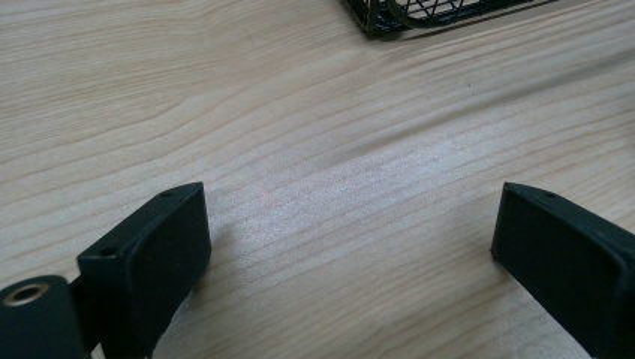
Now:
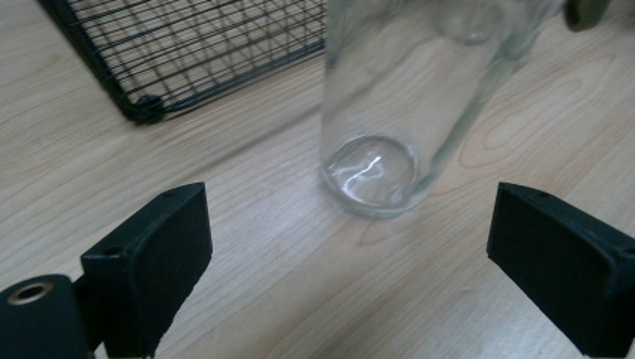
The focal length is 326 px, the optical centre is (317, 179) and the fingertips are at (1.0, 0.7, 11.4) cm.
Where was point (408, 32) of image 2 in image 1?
out of view
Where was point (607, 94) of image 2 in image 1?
out of view
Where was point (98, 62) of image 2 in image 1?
out of view
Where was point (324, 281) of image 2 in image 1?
out of view
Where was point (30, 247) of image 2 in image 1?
[250, 168]
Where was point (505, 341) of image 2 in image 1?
out of view
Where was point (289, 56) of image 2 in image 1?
out of view
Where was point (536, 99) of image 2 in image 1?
out of view
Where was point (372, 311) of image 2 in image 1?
out of view
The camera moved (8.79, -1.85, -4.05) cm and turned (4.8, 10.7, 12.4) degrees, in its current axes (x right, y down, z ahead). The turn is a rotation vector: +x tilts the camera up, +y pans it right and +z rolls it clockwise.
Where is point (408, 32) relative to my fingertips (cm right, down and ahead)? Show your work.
Match in image 1: out of view, so can't triangulate
Estimated depth ≈ 11.3 cm
Right of the camera = (x - centre x) × depth / focal length = (408 - 317) × 11.3 / 326 = 3.2 cm
Down from the camera = (y - centre y) × depth / focal length = (32 - 179) × 11.3 / 326 = -5.1 cm
Offset = (right, down, depth) - fingertips = (3.2, -5.1, 11.3) - (1.0, 0.7, 11.4) = (2.2, -5.8, -0.1) cm
Between the fingers? no
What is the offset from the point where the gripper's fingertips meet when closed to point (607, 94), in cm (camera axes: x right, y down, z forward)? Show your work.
Match in image 1: out of view, so can't triangulate
Estimated depth ≈ 21.9 cm
Right of the camera = (x - centre x) × depth / focal length = (607 - 317) × 21.9 / 326 = 19.5 cm
Down from the camera = (y - centre y) × depth / focal length = (94 - 179) × 21.9 / 326 = -5.7 cm
Offset = (right, down, depth) - fingertips = (19.5, -5.7, 21.9) - (1.0, 0.7, 11.4) = (18.5, -6.4, 10.5) cm
Between the fingers? no
